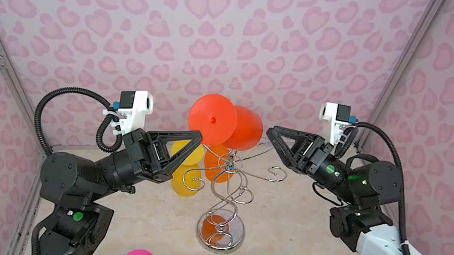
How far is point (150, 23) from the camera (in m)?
0.922
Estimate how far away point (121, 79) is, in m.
1.055
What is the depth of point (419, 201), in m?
0.981
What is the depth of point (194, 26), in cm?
92.9
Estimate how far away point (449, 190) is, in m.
0.870
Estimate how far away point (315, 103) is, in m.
1.131
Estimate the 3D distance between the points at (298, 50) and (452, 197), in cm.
57.6
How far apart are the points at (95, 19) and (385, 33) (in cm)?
82.2
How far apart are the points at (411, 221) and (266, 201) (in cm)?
44.1
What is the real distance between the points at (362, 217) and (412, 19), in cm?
68.1
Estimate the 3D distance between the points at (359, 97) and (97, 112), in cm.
89.7
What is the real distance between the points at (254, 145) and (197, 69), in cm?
50.3
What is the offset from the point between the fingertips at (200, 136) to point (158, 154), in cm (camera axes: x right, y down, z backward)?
-6.2, 2.7, 0.2
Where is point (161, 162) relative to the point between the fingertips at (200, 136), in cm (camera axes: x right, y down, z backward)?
-5.8, 3.9, 1.3
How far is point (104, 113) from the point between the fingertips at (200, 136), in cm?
15.8
